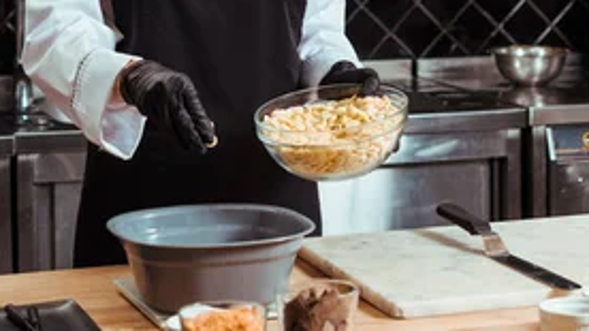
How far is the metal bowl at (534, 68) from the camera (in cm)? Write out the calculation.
Opposite edges: (491, 52), (568, 52)
True size: about 20.1 cm
Size in the image = 568 - 491 = 77 px
Focal length: about 1750 px
Depth = focal length * true size / size in the image = 1750 * 20.1 / 77 = 456.8 cm
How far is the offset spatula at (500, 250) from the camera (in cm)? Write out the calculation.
Opposite edges: (437, 204), (564, 290)
True size: about 21.6 cm
Size in the image = sqrt((564 - 437)^2 + (290 - 204)^2) = 153 px
Depth = focal length * true size / size in the image = 1750 * 21.6 / 153 = 247.1 cm
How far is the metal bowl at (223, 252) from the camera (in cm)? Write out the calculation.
Opposite edges: (122, 246), (316, 227)
True size: about 23.8 cm
Size in the image = sqrt((316 - 122)^2 + (246 - 227)^2) = 195 px
Depth = focal length * true size / size in the image = 1750 * 23.8 / 195 = 213.6 cm
